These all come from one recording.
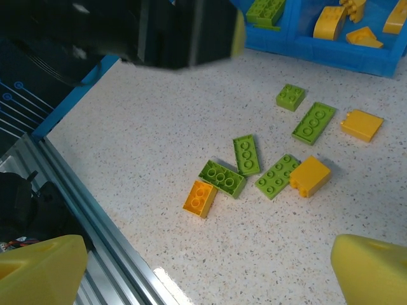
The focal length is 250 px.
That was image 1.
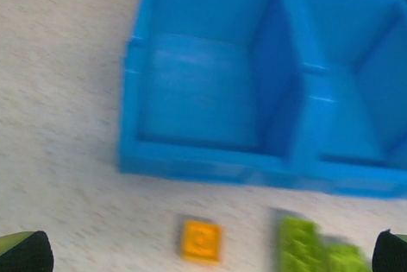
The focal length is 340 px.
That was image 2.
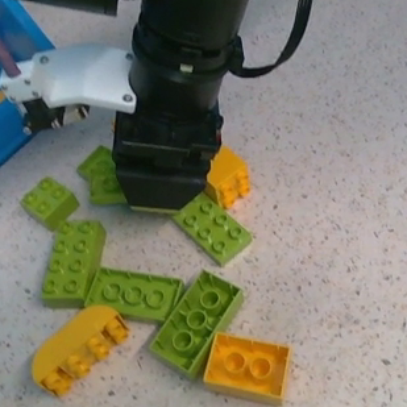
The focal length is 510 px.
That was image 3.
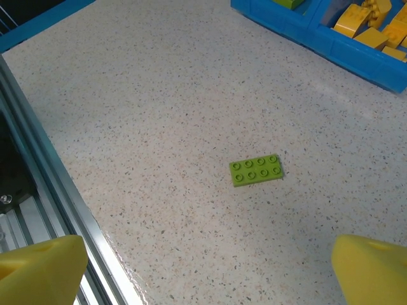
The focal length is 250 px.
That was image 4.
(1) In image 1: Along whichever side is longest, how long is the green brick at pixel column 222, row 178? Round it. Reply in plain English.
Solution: The estimate for the length of the green brick at pixel column 222, row 178 is 7 cm.
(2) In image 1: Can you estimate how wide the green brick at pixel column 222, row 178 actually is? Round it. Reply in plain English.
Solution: The width across the green brick at pixel column 222, row 178 works out to 3 cm.
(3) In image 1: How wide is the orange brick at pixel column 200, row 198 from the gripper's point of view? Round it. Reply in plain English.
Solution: From the image, the width of the orange brick at pixel column 200, row 198 is estimated at 4 cm.
